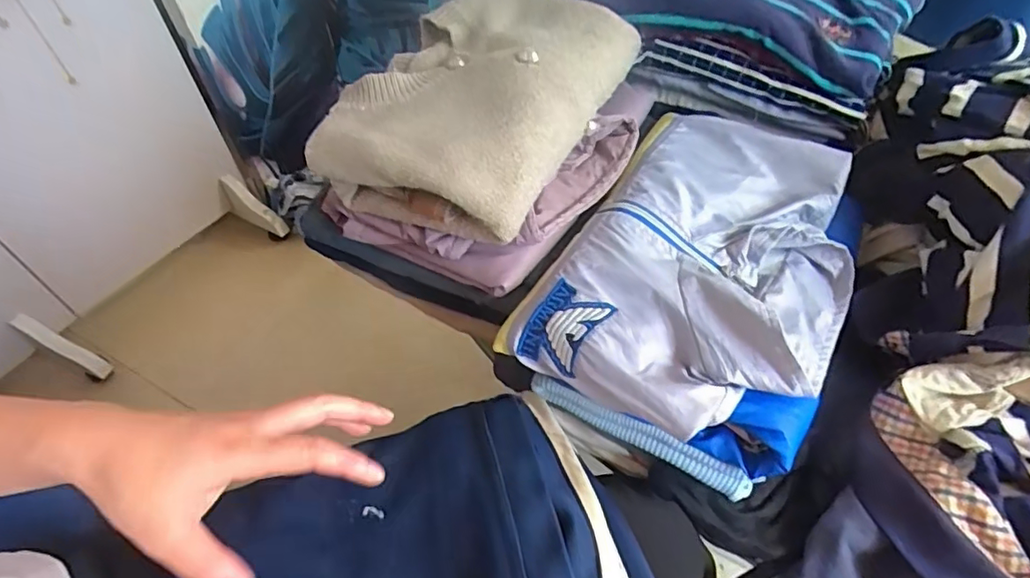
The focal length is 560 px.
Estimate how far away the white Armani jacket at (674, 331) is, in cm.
44.9
